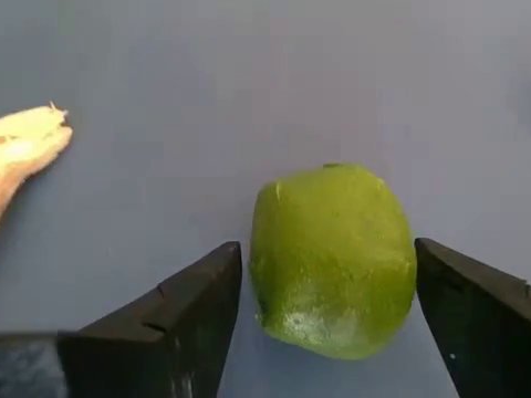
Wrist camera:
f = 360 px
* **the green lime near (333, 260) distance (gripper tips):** 23 mm
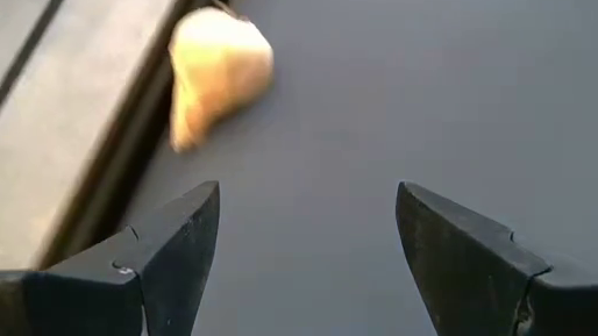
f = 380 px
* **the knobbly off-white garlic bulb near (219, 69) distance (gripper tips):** 75 mm
